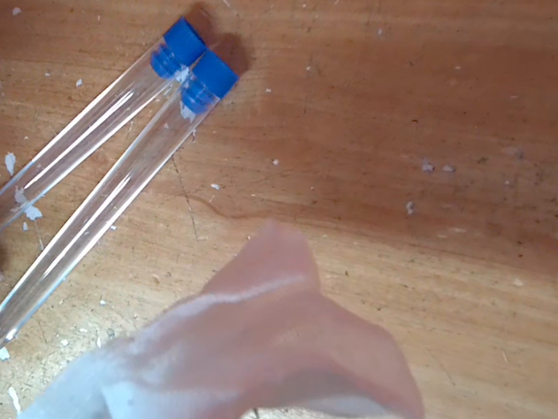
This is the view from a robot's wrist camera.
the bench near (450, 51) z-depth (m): 0.180
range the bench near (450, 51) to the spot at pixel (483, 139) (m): 0.029
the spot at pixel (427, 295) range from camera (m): 0.186
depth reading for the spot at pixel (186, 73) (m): 0.190
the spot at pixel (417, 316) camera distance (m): 0.187
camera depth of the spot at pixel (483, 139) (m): 0.181
